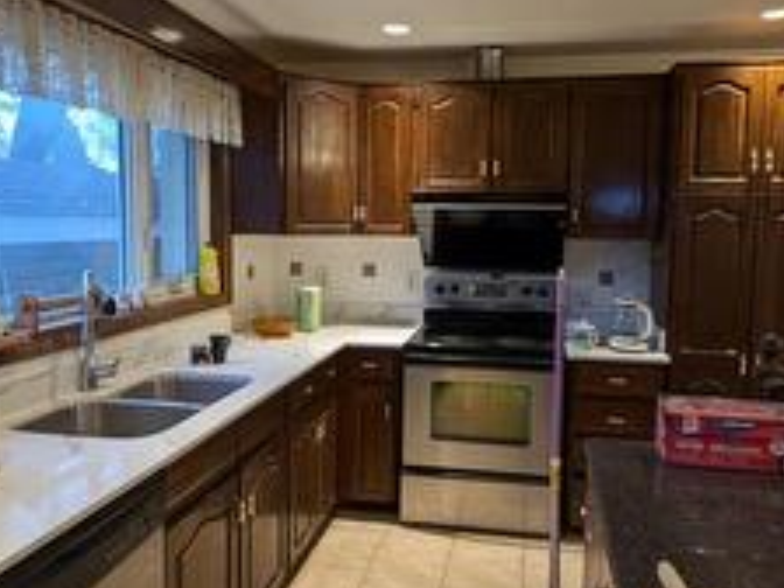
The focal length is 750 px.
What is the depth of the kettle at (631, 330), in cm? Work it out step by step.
Edges: (631, 298), (631, 354)
True size ~ 27.2 cm
Apparent size = 354 - 298 = 56 px
Depth = focal length * true size / apparent size = 750 * 27.2 / 56 = 364.3 cm
